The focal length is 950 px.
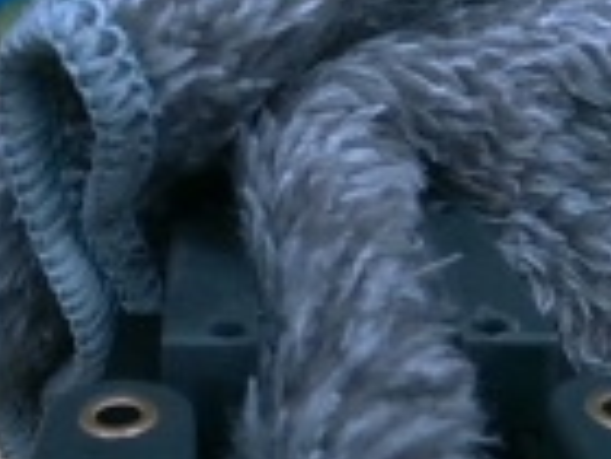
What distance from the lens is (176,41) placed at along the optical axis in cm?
7.9

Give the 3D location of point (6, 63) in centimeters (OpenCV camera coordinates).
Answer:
(-2.5, -1.4, 7.7)

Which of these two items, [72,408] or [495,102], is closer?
[72,408]

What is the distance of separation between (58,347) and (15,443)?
0.048 ft

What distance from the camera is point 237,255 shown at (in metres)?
0.087

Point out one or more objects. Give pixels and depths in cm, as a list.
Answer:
- bunched grey cloth [534, 80]: 9.2 cm

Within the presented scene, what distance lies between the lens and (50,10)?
0.249ft

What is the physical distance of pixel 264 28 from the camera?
8.2 cm

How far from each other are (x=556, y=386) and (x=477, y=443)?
1.0cm

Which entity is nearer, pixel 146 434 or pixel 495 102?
pixel 146 434

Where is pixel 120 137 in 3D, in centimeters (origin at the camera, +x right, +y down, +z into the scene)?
(-1.6, -0.8, 7.9)

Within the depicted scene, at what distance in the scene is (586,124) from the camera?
0.310ft

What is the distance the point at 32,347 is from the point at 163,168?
2.3cm

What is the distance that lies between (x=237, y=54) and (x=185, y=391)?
0.029 m

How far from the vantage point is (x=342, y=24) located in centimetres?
8.7

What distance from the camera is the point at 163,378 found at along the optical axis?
3.02 inches

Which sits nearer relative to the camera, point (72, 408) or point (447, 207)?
point (72, 408)

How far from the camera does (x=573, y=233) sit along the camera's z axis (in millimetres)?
98
